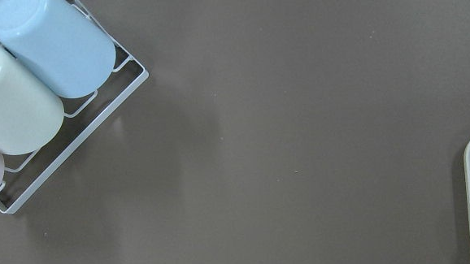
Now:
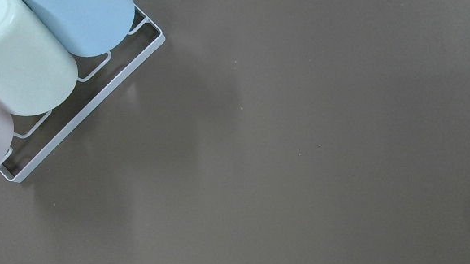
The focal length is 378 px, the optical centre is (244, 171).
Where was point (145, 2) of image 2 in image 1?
[129, 40]
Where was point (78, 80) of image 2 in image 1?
[66, 117]
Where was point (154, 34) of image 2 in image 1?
[137, 70]
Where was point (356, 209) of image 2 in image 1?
[332, 232]
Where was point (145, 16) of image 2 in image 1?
[128, 54]
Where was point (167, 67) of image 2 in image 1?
[151, 101]
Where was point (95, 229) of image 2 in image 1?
[85, 257]
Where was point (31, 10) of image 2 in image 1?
[17, 61]
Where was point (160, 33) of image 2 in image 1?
[143, 70]
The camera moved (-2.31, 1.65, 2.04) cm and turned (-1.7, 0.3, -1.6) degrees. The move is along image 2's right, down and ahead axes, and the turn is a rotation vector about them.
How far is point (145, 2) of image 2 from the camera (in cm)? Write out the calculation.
Same point in image 1: (129, 40)
Lens distortion: small
Corrected for the turn = (129, 40) rotated by (1.7, -0.3, 1.6) degrees = (129, 24)
Parallax in y = 24 − 2 = 22 px
Pixels from centre = 24 − 171 = -147 px
Depth = (focal length × move down − pixels from centre × move ahead) ÷ parallax = (378 × 1.65 − (-147) × 2.04) ÷ 22 = (623.7 − (-299.88)) ÷ 22 = 923.58 ÷ 22 = 42.0 cm
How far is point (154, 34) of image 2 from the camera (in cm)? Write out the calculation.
Same point in image 1: (137, 70)
Lens distortion: small
Corrected for the turn = (137, 70) rotated by (1.7, -0.3, 1.6) degrees = (137, 55)
Parallax in y = 55 − 34 = 21 px
Pixels from centre = 55 − 171 = -116 px
Depth = (focal length × move down − pixels from centre × move ahead) ÷ parallax = (378 × 1.65 − (-116) × 2.04) ÷ 21 = (623.7 − (-236.64)) ÷ 21 = 860.34 ÷ 21 = 41.0 cm
